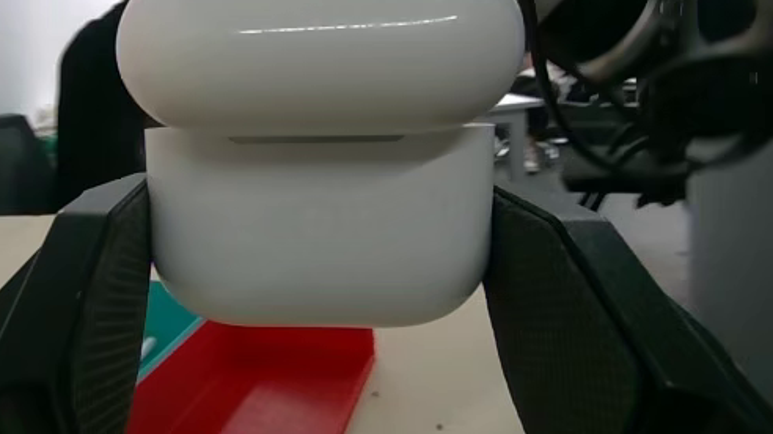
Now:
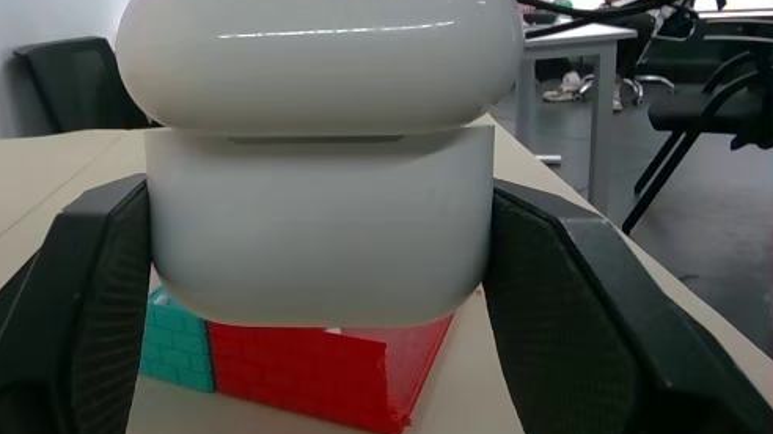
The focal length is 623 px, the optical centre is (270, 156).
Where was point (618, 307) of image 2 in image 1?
on the gripper
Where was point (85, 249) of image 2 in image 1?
on the gripper
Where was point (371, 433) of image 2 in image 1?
out of view
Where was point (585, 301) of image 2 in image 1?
on the gripper
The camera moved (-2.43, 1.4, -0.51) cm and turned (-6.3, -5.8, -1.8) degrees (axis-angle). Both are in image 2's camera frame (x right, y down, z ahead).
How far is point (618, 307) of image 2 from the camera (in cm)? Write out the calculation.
Same point in image 1: it moves with the camera, so can't triangulate
Depth ≈ 6.2 cm
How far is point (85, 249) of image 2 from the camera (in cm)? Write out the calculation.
Same point in image 1: it moves with the camera, so can't triangulate
Depth ≈ 7.3 cm
